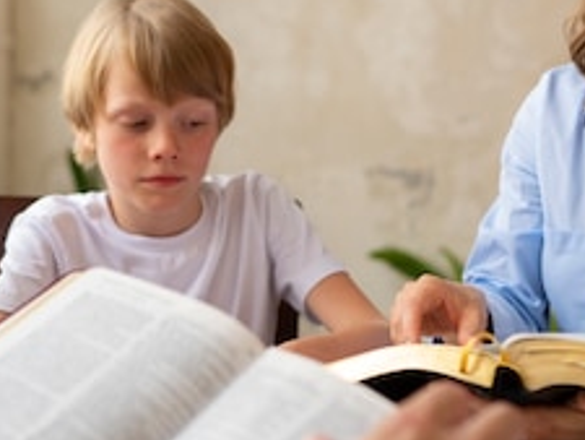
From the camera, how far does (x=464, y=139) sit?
4.44 m

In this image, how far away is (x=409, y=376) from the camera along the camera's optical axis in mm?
1572

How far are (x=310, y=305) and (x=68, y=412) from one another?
1.30 metres

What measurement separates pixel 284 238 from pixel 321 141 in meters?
2.12

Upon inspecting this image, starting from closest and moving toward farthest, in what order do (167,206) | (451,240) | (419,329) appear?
(419,329)
(167,206)
(451,240)

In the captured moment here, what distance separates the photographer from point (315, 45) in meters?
4.52

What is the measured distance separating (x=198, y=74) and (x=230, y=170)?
2213 millimetres

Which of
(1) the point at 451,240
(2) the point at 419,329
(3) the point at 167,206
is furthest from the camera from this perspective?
(1) the point at 451,240

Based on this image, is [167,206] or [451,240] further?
[451,240]

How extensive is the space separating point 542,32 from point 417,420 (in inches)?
138

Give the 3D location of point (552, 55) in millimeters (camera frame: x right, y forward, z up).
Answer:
(702, 4355, 446)

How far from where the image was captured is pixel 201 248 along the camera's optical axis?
2390 mm

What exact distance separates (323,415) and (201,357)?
130mm

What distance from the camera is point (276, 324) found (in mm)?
2523

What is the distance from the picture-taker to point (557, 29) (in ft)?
14.2

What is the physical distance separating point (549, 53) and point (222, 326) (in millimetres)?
3301

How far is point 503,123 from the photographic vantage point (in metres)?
4.42

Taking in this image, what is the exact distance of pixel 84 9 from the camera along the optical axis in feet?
15.2

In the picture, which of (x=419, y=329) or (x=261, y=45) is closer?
(x=419, y=329)

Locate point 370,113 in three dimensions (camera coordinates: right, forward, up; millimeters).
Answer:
(219, 4497, 301)

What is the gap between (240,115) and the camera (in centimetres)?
458

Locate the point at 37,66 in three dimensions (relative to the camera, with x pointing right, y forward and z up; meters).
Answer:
(-0.76, 4.71, 0.46)
